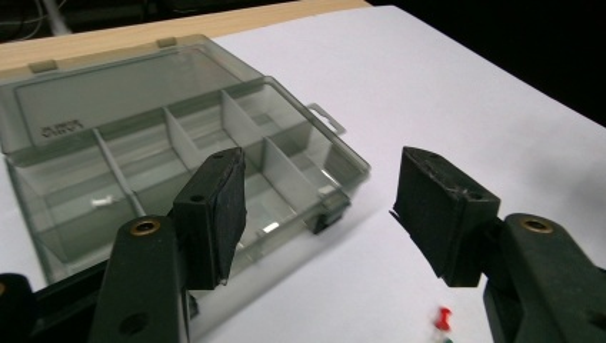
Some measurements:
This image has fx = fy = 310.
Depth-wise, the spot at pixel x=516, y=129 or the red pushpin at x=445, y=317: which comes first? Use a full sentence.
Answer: When the spot at pixel x=516, y=129 and the red pushpin at x=445, y=317 are compared by distance to the camera, the closer is the red pushpin at x=445, y=317.
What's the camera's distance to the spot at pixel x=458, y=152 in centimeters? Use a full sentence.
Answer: The camera is separated from the spot at pixel x=458, y=152 by 32.6 centimeters.
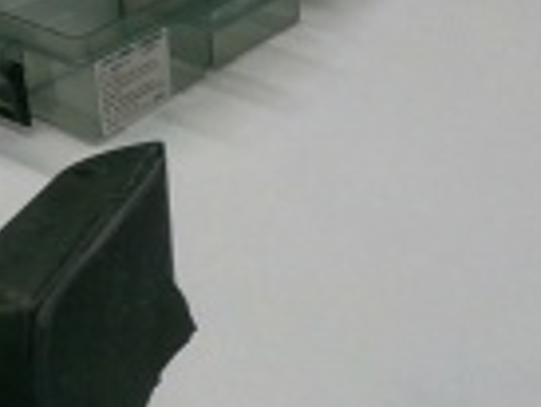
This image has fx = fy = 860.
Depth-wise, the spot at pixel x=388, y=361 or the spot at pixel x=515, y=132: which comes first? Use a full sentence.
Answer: When the spot at pixel x=388, y=361 and the spot at pixel x=515, y=132 are compared by distance to the camera, the closer is the spot at pixel x=388, y=361.
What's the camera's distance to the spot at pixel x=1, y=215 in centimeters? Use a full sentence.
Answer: The camera is separated from the spot at pixel x=1, y=215 by 27.6 centimeters.
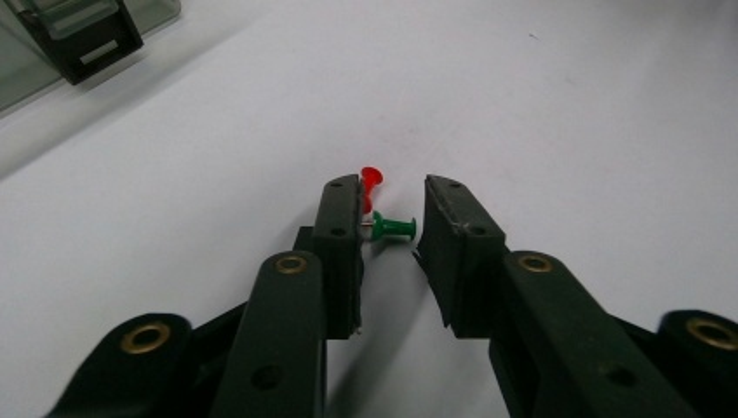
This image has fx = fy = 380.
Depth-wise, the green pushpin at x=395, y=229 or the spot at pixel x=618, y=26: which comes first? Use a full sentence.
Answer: When the green pushpin at x=395, y=229 and the spot at pixel x=618, y=26 are compared by distance to the camera, the closer is the green pushpin at x=395, y=229.
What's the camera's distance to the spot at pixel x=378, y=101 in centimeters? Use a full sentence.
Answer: The camera is separated from the spot at pixel x=378, y=101 by 14.1 centimeters.
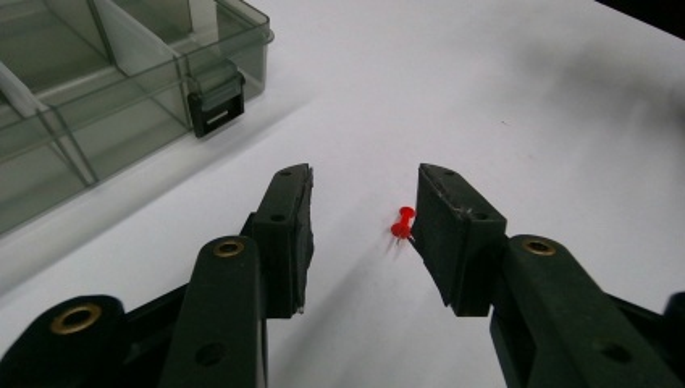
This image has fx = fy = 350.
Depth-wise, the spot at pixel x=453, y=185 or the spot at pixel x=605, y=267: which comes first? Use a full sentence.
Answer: When the spot at pixel x=453, y=185 and the spot at pixel x=605, y=267 are compared by distance to the camera, the closer is the spot at pixel x=453, y=185.
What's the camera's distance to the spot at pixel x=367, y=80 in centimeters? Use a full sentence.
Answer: The camera is separated from the spot at pixel x=367, y=80 by 22.0 centimeters.
